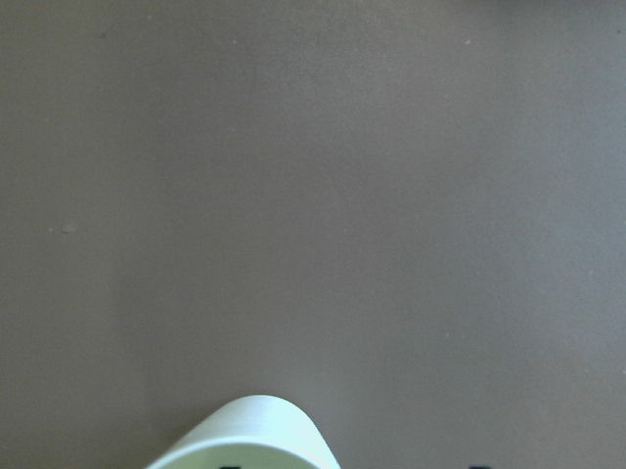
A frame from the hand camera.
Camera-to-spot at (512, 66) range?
around 22.3 cm
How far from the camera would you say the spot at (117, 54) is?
around 21.5 cm
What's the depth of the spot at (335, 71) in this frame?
around 21.9 cm
